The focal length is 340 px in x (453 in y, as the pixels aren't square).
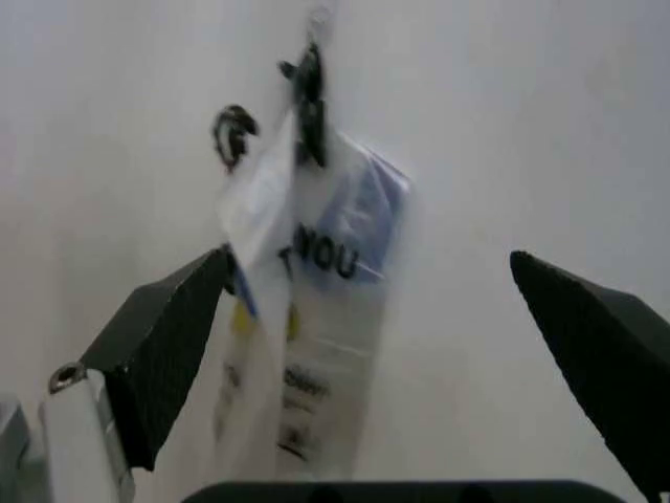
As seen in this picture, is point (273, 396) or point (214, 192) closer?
point (273, 396)

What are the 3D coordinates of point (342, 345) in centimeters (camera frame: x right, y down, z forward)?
(1.7, 8.8, 44.3)

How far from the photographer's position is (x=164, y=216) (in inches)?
19.59

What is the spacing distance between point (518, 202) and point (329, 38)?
0.897ft

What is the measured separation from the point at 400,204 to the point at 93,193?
1.527 ft

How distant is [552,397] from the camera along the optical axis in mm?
395

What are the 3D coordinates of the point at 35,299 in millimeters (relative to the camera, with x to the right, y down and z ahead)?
(-493, 56, 565)

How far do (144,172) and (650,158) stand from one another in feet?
2.078

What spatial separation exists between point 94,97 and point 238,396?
1.322 feet

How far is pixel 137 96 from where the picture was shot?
0.496 m

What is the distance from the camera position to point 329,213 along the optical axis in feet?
1.427

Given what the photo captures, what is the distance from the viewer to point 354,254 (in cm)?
43.0

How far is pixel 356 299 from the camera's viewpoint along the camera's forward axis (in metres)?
0.434

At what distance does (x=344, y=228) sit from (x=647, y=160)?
0.335 meters

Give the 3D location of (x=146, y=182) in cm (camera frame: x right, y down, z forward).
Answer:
(-27.2, -7.9, 50.2)

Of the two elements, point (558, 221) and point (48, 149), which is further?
point (48, 149)

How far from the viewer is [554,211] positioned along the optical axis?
0.383 metres

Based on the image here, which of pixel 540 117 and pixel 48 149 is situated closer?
pixel 540 117

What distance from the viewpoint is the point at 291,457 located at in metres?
0.466

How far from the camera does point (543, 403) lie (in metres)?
0.397

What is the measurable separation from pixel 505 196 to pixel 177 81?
449 millimetres
